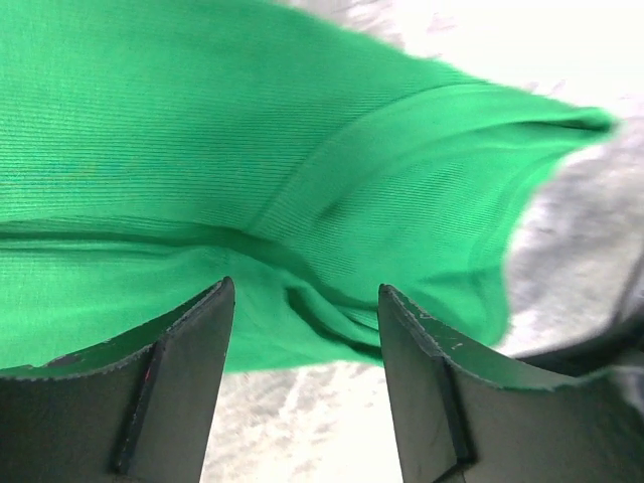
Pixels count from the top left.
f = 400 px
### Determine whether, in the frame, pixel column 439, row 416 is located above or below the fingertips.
below

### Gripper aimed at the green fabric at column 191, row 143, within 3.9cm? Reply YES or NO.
NO

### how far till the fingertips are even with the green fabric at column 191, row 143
1.9in

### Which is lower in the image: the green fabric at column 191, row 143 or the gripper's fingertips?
the gripper's fingertips

